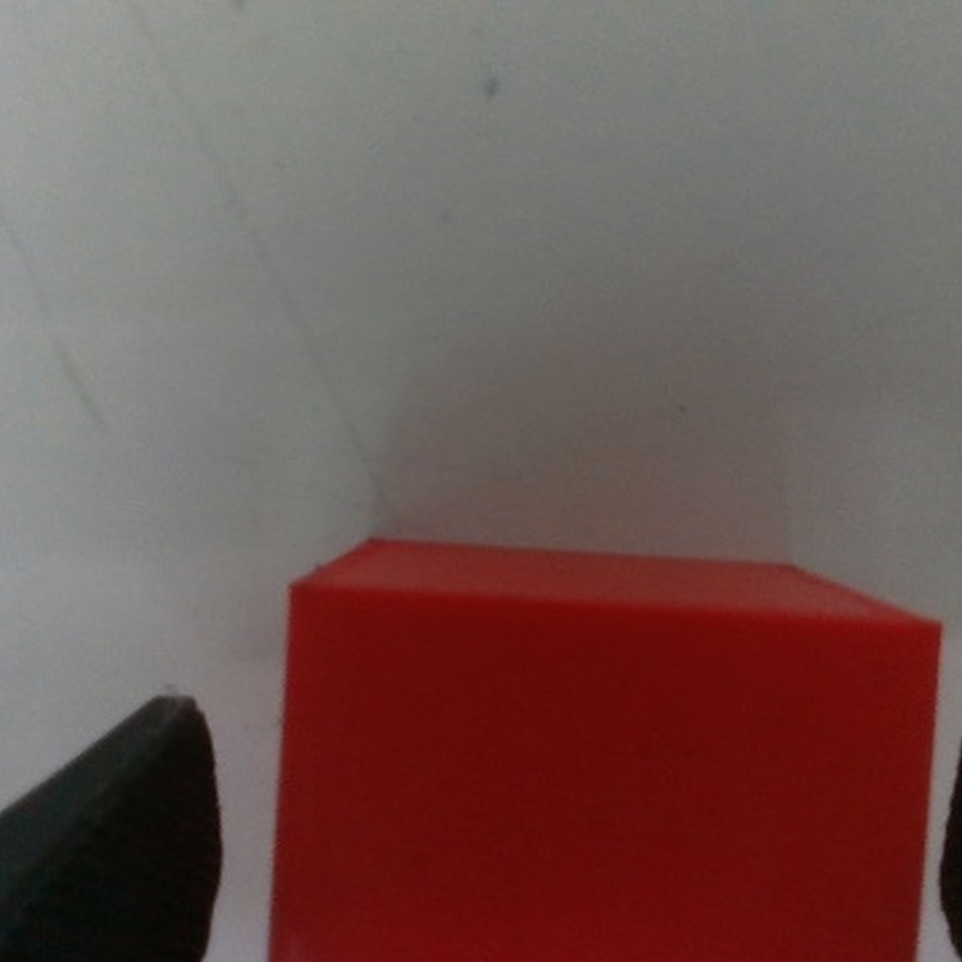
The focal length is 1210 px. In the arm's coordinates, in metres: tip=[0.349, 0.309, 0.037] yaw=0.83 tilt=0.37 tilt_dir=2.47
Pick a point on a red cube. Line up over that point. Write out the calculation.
Red cube: at (607, 762)
Where the gripper would land: (578, 800)
Gap right in the picture ≈ 0.002 m
Gap up in the picture ≈ 0.008 m
Picture right, in the arm's axes = (cos(yaw), sin(yaw)) = (cos(0.83), sin(0.83)) = (0.675, 0.738)
Picture up, in the arm's axes = (-sin(yaw), cos(yaw)) = (-0.738, 0.675)
Move = gap right × picture right + gap up × picture up = 0.002 × (0.675, 0.738) + 0.008 × (-0.738, 0.675) = (-0.005, 0.007) m
New position = tip + move = (0.349, 0.309) + (-0.005, 0.007) = (0.344, 0.316) m
Length of the move = √((-0.005)² + 0.007²) = 0.009 m
Lined up before moving (within 0.02 m)? 0.009 < 0.02, so yes
